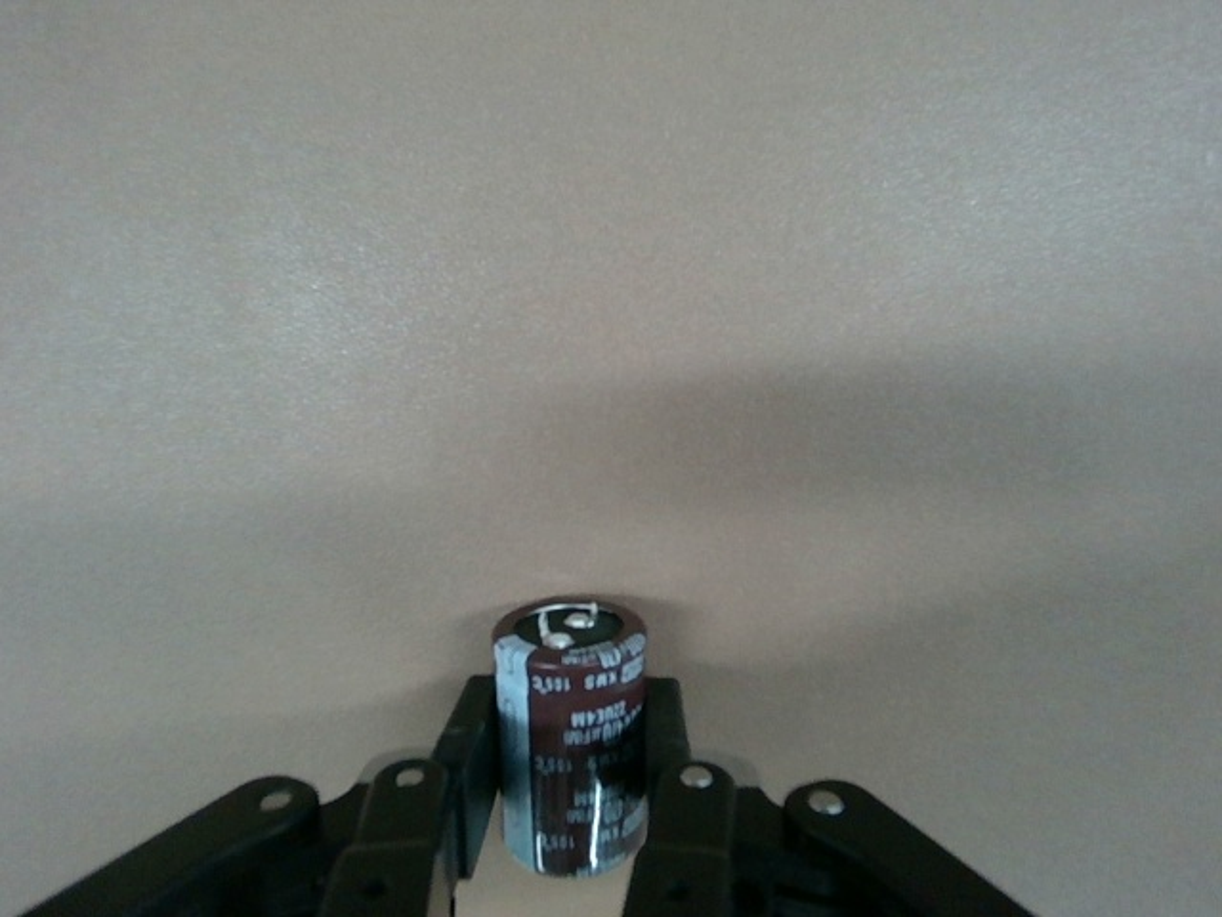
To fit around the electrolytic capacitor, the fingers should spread 1.1 in.
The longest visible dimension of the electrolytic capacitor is 2.1 in.
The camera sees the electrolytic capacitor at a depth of 5.3 in.
